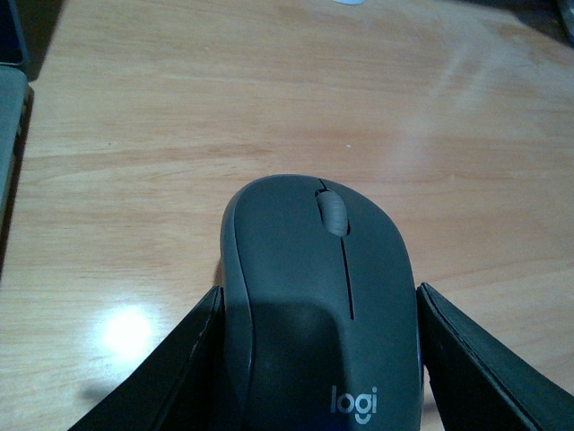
In this image, the depth of the dark grey mouse at (321, 296) is roughly 8cm.
In camera coordinates, the point at (258, 269) has a depth of 9cm.
The point at (84, 121) is more remote from the camera than the point at (251, 393) by 11cm.
The depth offset of the point at (92, 350) relative to the point at (302, 304) is 4cm.
